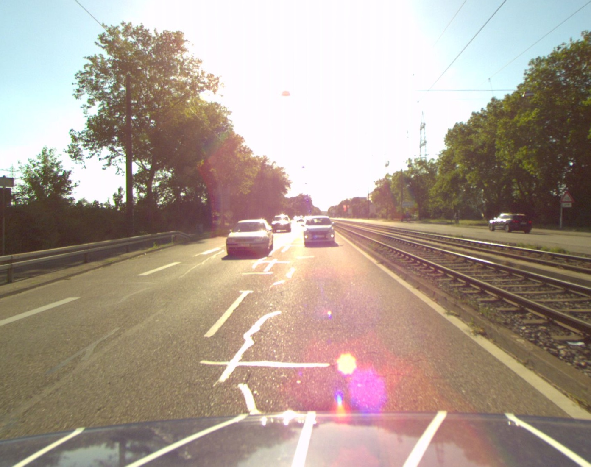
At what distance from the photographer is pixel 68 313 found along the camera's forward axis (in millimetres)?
7362

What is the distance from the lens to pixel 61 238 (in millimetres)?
18358

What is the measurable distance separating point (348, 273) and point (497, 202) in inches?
2255

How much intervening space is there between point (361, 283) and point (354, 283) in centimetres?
17

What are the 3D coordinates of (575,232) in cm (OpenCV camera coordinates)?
(2384, -12, 3162)

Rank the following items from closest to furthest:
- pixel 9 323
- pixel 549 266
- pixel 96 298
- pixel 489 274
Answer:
pixel 9 323 < pixel 96 298 < pixel 489 274 < pixel 549 266

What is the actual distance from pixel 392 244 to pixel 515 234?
16058 millimetres

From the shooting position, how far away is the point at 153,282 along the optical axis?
10.5 metres

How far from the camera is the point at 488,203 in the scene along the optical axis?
5246 cm

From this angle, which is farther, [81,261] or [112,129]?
[112,129]

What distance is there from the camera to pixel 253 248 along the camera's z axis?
51.1 feet

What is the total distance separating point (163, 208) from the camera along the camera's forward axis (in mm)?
40717

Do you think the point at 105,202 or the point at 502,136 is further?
the point at 502,136

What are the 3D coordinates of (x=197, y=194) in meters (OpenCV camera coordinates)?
(-14.19, -5.78, 56.99)

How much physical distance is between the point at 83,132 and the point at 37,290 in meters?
26.6

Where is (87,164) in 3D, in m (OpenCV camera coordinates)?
(-16.74, -5.64, 31.97)

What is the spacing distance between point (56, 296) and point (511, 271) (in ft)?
36.2

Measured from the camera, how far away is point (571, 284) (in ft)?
25.3

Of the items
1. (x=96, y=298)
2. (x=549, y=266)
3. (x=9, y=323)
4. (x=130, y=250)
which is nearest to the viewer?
(x=9, y=323)

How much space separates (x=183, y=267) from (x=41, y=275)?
3.98 m

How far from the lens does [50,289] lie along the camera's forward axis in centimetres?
1004

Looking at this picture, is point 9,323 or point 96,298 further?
point 96,298

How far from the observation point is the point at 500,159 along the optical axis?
44.5m
